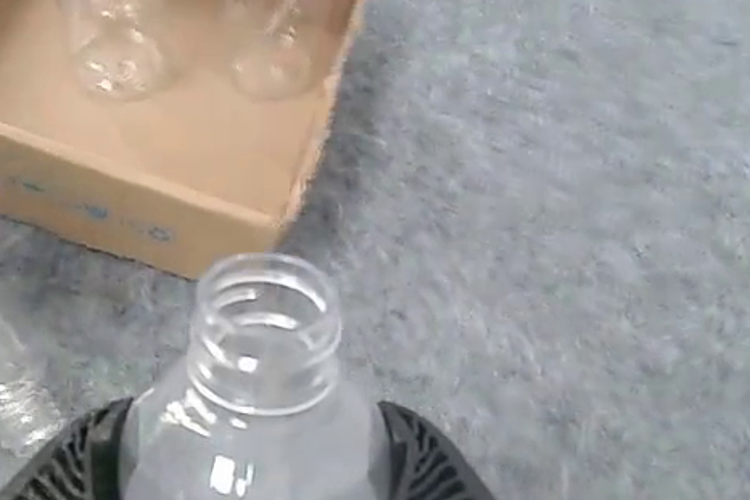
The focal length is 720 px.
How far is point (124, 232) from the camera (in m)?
0.26
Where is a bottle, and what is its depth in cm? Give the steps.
Position in the image: (255, 452)
Opposite edges: (121, 467), (388, 482)
Apparent span = √((388 - 121)² + (482 - 467)²) = 267 px
Physical span ≈ 4.4 cm
Distance = focal length × physical span / apparent span = 720 × 4.4 / 267 = 11.9 cm
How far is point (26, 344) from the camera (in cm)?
25.3
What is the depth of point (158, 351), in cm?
25.7
